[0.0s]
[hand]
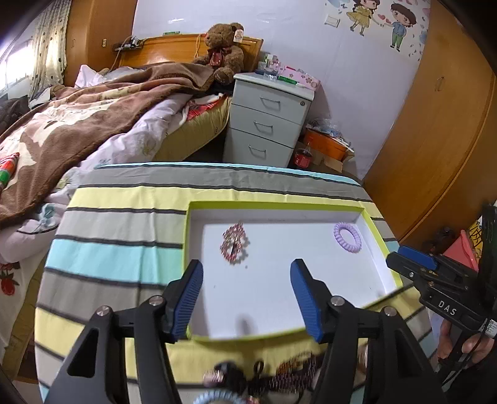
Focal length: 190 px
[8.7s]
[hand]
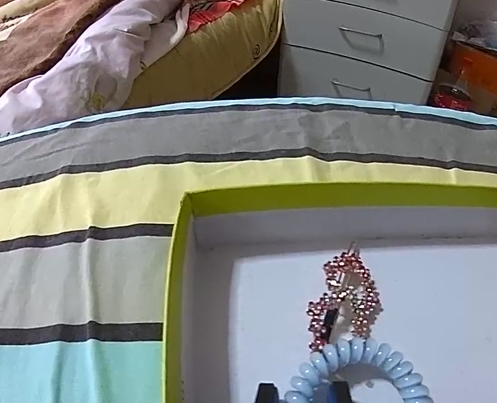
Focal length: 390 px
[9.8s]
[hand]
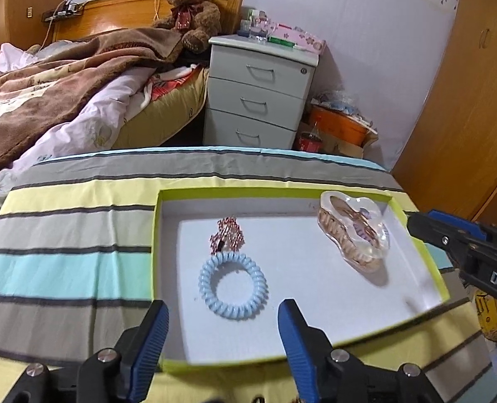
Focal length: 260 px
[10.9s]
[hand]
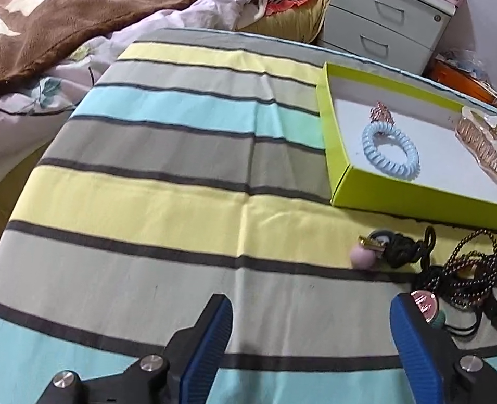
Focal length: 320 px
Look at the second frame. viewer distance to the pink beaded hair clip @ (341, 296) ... 14.3 cm
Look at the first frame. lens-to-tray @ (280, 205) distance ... 24.7 cm
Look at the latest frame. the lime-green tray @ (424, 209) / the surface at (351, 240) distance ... 6.0 cm
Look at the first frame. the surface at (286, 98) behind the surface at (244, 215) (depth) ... 52.8 cm
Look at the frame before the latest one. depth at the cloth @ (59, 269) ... 17.0 cm
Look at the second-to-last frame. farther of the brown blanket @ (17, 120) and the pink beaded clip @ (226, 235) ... The brown blanket
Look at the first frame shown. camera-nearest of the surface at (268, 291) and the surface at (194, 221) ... The surface at (268, 291)
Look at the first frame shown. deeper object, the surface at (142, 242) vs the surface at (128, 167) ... The surface at (128, 167)
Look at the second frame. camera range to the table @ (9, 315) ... 14.6 cm
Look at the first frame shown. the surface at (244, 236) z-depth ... 23.4 cm
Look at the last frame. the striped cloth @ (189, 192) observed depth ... 19.2 cm
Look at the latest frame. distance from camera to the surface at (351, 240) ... 18.5 cm
